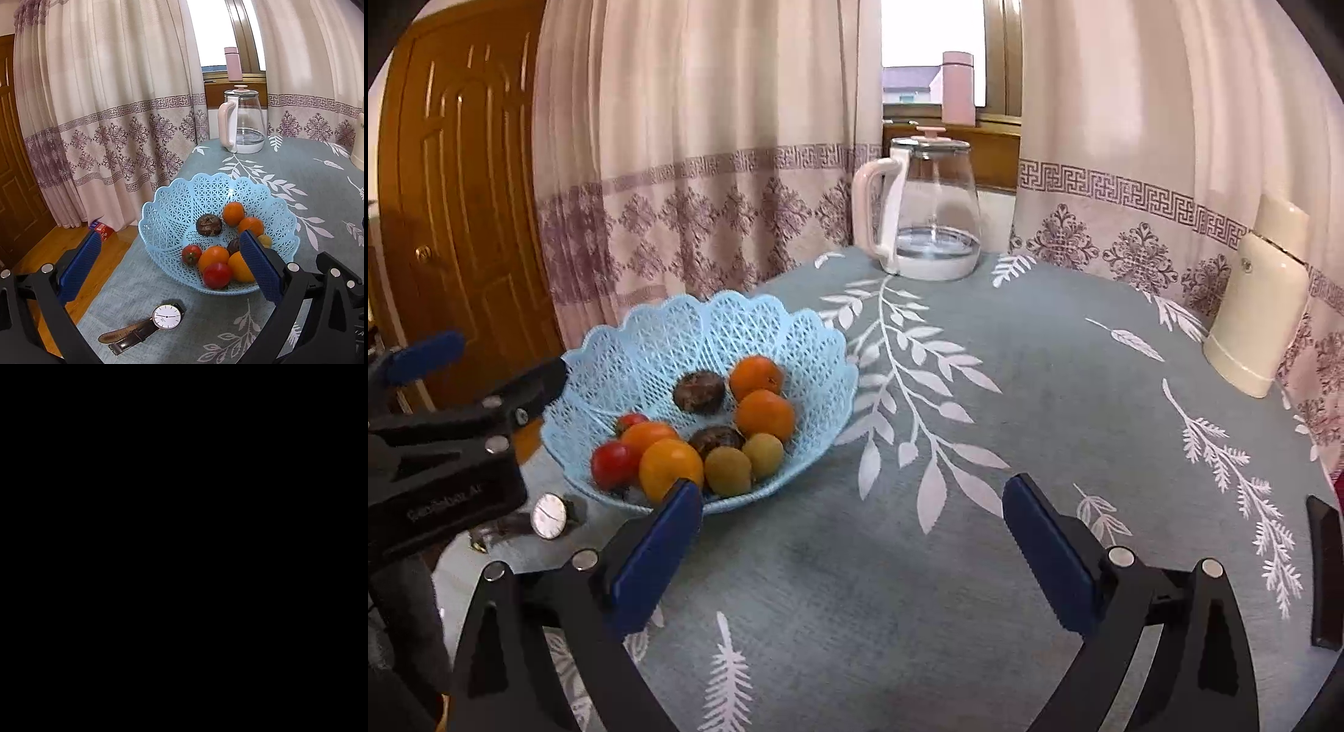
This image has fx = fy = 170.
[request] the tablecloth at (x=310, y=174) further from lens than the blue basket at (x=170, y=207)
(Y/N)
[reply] Y
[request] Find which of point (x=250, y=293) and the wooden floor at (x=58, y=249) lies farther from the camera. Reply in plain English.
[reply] Of point (x=250, y=293) and the wooden floor at (x=58, y=249), the more distant from the viewpoint is the wooden floor at (x=58, y=249).
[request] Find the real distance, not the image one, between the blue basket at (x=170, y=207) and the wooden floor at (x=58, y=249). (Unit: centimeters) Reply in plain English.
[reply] The straight-line distance between the blue basket at (x=170, y=207) and the wooden floor at (x=58, y=249) is 144 cm.
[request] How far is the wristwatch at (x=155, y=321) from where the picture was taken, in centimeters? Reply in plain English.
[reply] Relative to the camera, the wristwatch at (x=155, y=321) sits at a depth of 14 cm.
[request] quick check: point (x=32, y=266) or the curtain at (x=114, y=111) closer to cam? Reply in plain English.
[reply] Of point (x=32, y=266) and the curtain at (x=114, y=111), the one in front from the camera's view is the curtain at (x=114, y=111).
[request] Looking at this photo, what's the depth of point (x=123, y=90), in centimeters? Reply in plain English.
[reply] The estimated depth of point (x=123, y=90) from the camera is 69 cm.
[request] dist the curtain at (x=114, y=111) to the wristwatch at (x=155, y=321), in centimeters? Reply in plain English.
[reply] From the curtain at (x=114, y=111) to the wristwatch at (x=155, y=321) it is 80 cm.
